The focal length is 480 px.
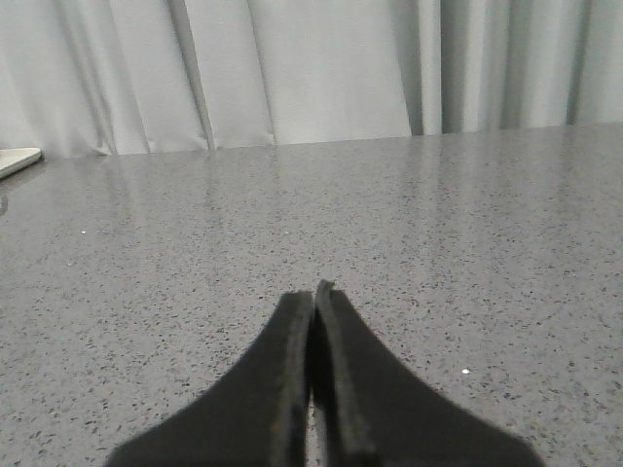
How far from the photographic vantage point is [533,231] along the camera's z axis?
1.193 feet

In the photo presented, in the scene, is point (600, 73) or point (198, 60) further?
point (600, 73)

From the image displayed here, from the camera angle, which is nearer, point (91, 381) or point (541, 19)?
point (91, 381)

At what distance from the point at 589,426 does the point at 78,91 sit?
2.252 feet

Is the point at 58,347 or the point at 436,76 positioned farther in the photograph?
the point at 436,76

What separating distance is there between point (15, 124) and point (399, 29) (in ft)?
1.82

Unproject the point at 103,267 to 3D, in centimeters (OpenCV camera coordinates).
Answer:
(-15.7, 4.2, 36.2)

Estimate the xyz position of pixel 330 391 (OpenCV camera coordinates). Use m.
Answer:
(0.003, 0.031, 0.081)

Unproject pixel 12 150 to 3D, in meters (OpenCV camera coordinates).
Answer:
(-0.438, -0.090, 0.703)

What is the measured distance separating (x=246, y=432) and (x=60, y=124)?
2.378 feet

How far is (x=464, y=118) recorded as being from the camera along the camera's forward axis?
0.69m

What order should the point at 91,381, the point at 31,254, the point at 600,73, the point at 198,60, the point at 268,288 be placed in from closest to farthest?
the point at 91,381
the point at 268,288
the point at 31,254
the point at 198,60
the point at 600,73

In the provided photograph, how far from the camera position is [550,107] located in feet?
2.18

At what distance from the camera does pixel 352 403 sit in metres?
0.07

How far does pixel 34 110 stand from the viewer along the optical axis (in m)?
0.68

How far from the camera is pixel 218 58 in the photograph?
625mm

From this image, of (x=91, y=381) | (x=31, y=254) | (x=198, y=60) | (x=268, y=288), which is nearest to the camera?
(x=91, y=381)

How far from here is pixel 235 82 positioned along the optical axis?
0.64 m

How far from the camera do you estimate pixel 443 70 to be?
0.68 m

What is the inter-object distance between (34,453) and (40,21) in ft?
1.96

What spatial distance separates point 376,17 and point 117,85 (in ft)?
1.18

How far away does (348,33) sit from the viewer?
622mm

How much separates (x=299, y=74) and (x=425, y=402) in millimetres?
626
